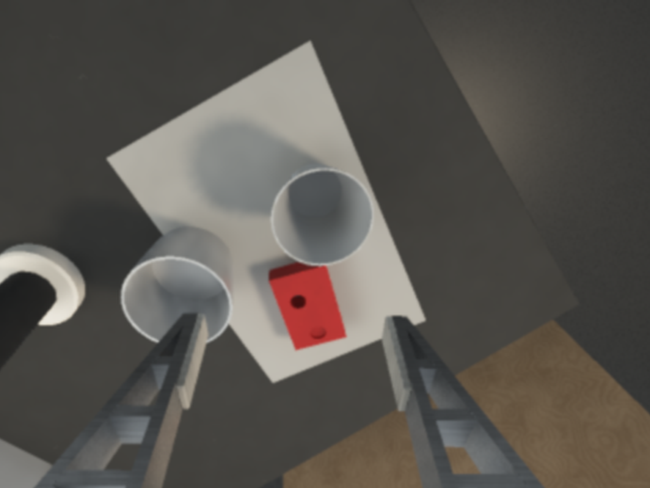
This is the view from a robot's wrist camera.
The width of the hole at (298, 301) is 18 millimeters.
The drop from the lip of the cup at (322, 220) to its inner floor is 74 millimeters.
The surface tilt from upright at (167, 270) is 90 deg.
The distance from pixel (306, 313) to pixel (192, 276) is 130 millimeters.
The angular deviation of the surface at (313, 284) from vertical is 90 deg.
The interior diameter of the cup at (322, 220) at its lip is 82 millimeters.
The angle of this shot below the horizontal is 64 deg.
